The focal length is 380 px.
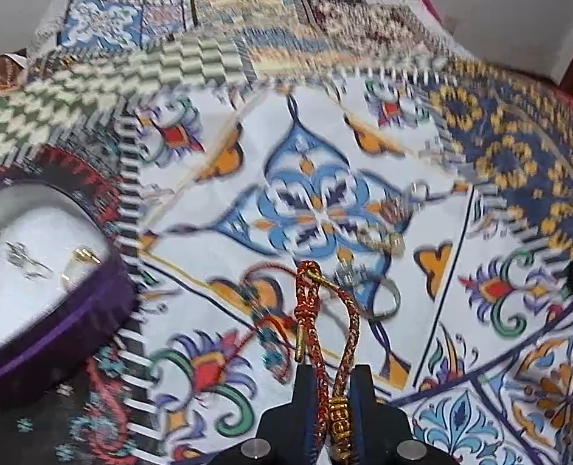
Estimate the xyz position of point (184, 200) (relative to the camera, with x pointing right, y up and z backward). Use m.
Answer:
(-0.053, 0.017, -0.189)

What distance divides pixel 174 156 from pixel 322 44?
22.9 centimetres

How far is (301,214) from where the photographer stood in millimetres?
195

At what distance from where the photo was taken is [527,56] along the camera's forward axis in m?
1.647

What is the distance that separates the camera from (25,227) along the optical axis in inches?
5.92

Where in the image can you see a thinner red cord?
(268,327)

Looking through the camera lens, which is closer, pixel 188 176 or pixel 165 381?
pixel 165 381

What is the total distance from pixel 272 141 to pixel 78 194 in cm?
11.6

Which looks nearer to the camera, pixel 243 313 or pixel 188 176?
pixel 243 313

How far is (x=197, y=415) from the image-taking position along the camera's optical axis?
0.121 metres

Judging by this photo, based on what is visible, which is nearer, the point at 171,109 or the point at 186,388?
the point at 186,388

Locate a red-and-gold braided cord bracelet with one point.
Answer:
(328,317)

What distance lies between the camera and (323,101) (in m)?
0.223

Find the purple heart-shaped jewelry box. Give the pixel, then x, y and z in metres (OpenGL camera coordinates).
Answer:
[30,281], at (-0.108, -0.016, -0.129)

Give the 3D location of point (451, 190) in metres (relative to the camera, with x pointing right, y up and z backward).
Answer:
(0.098, 0.028, -0.211)

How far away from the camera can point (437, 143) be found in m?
0.228

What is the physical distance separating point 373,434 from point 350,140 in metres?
0.175

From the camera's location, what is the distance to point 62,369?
12.1cm

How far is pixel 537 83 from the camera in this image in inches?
10.75

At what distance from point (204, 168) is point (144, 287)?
7.7cm
